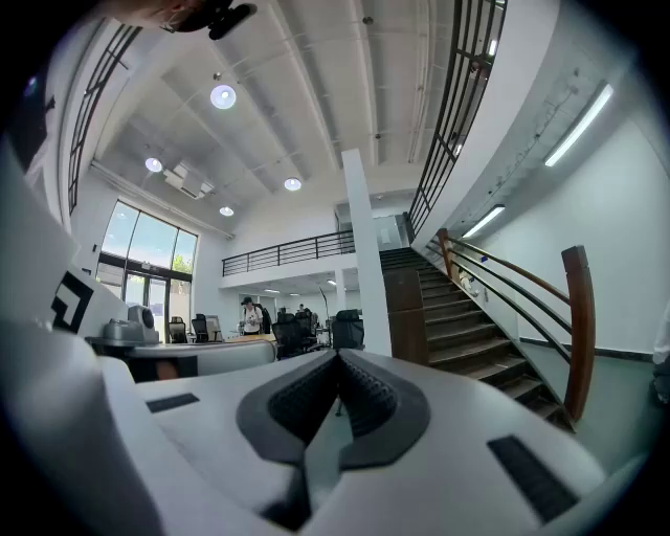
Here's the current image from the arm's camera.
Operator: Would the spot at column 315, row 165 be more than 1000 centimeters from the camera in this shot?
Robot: Nope
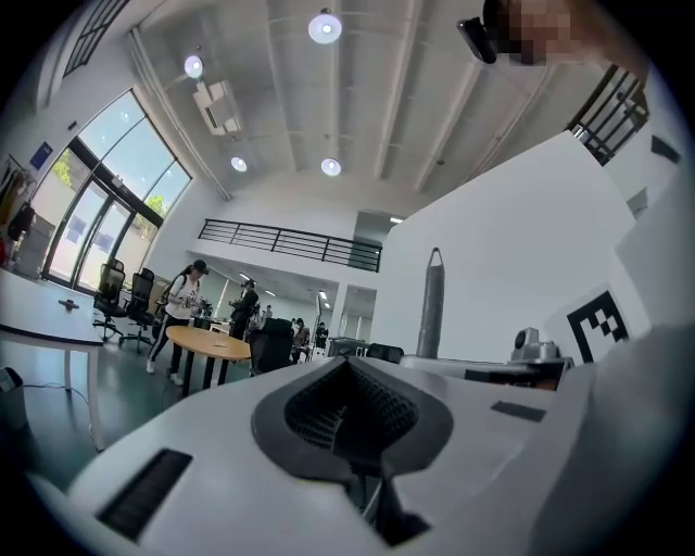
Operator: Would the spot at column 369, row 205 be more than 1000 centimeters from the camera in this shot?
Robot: Nope
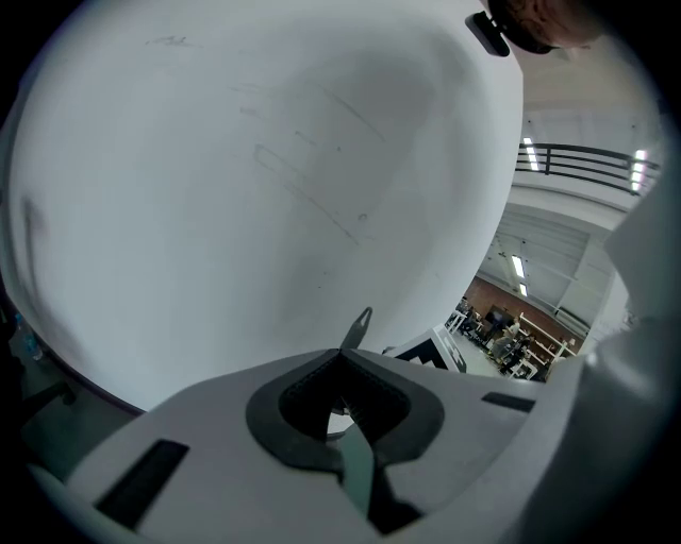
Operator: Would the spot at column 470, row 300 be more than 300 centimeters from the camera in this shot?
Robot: Yep
